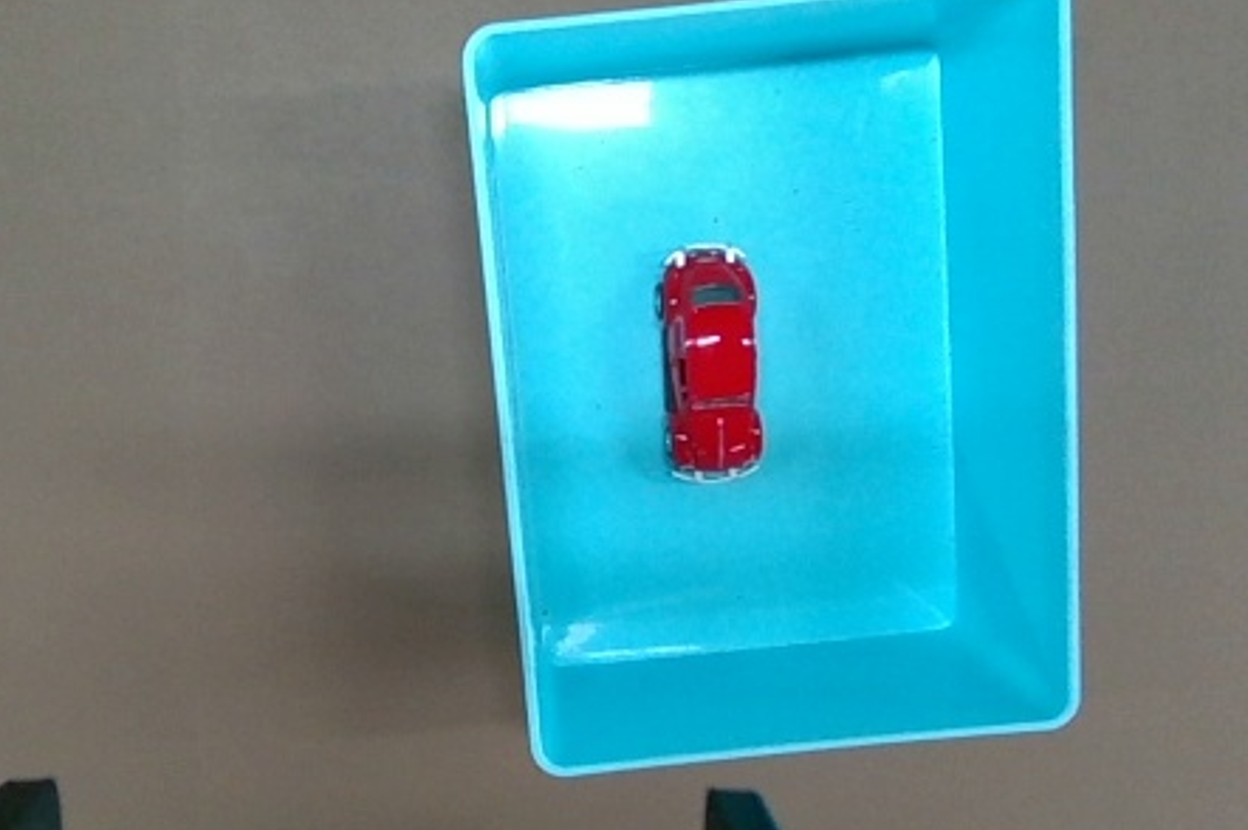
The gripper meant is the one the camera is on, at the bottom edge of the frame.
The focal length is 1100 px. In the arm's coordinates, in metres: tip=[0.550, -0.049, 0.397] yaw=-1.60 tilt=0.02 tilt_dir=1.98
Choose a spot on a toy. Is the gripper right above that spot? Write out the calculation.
Toy: pixel (704, 289)
Spot straight below the gripper: (452, 438)
Gap right in the image ~ 0.120 m
Gap up in the image ~ 0.075 m
Image right, in the arm's axes = (cos(yaw), sin(yaw)) = (cos(-1.60), sin(-1.60)) = (-0.029, -1.000)
Image up, in the arm's axes = (-sin(yaw), cos(yaw)) = (1.000, -0.029)
Move = gap right * image right + gap up * image up = 0.120 * (-0.029, -1.000) + 0.075 * (1.000, -0.029) = (0.072, -0.122) m
Target = tip + move = (0.550, -0.049) + (0.072, -0.122) = (0.622, -0.171) m
Distance to move = sqrt(0.072**2 + (-0.122)**2) = 0.142 m
Lined up (within 0.02 m)? 0.142 >= 0.02, so no
